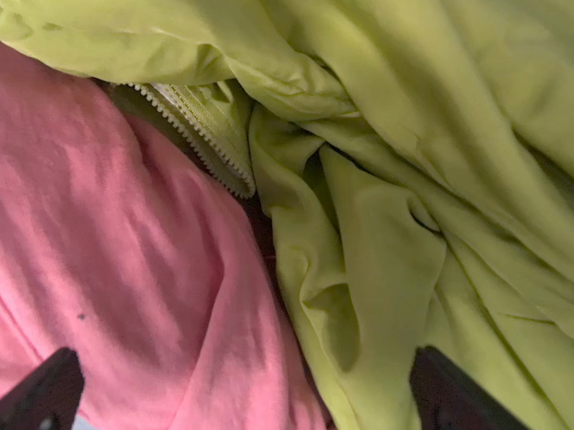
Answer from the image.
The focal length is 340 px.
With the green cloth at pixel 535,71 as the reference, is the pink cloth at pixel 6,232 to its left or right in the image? left
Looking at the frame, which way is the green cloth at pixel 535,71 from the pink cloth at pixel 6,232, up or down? up
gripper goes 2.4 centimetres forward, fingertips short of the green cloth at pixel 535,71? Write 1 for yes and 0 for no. 1
